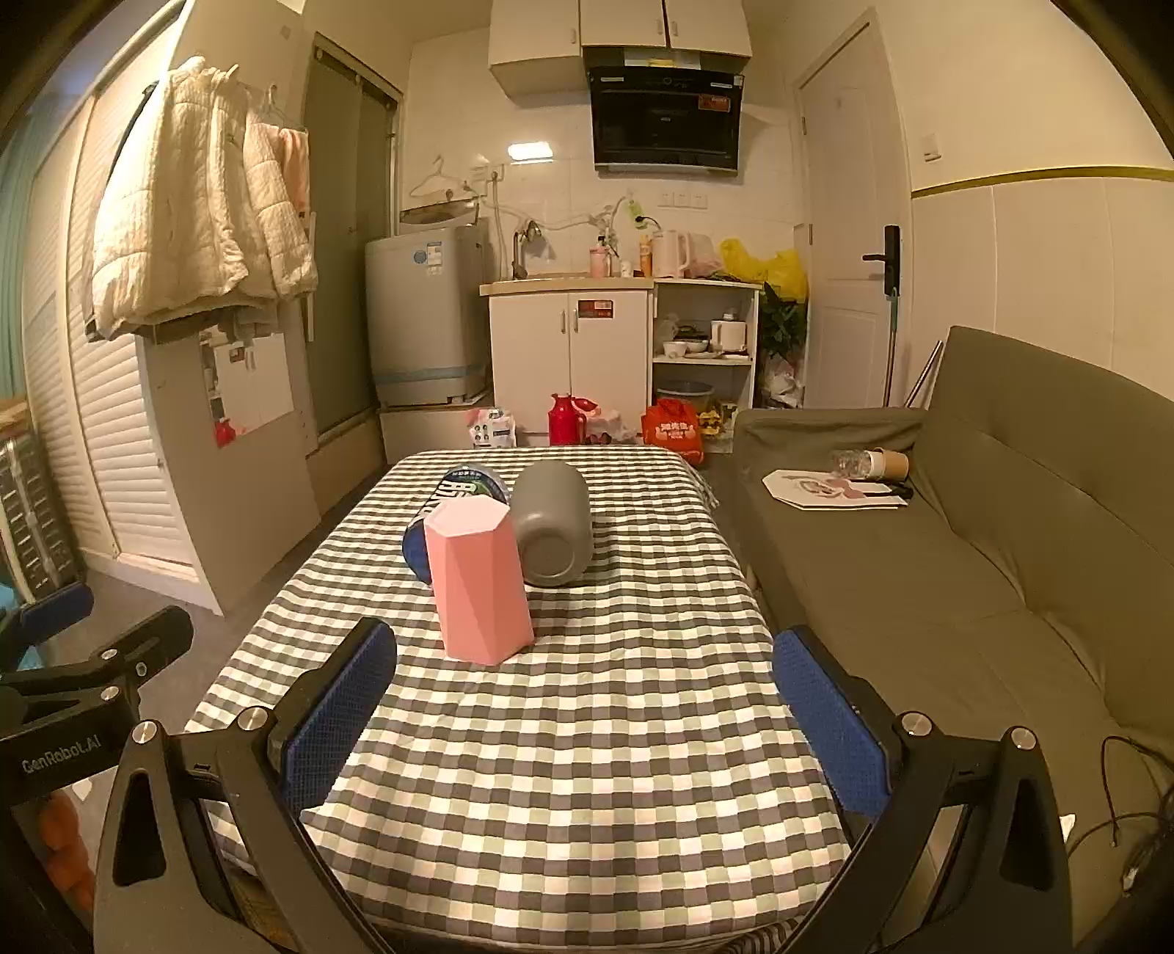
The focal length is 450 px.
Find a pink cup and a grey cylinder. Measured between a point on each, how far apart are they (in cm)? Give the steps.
Pink cup: pixel (478, 588), depth ≈ 25.3 cm
Grey cylinder: pixel (548, 505), depth ≈ 33.9 cm
Difference in the image plane ≈ 5.7 cm
Depth difference = 33.9 − 25.3 = 8.6 cm
Straight-line distance = √(difference in the image plane² + depth difference²) = √(5.7² + 8.6²) = 10.3 cm
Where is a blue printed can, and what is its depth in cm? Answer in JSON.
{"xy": [462, 481], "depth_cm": 37.8}
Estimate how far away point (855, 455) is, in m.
1.015
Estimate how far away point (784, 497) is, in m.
0.925
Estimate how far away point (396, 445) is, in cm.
203.0
